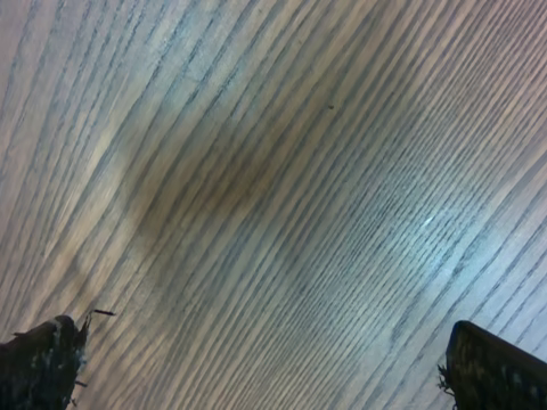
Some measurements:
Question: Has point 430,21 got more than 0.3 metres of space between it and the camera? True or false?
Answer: False.

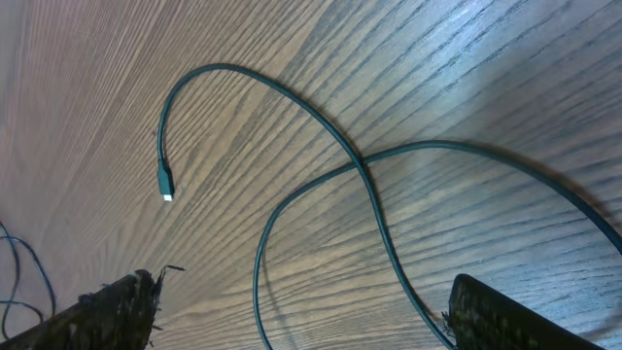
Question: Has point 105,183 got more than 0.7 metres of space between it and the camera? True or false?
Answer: False.

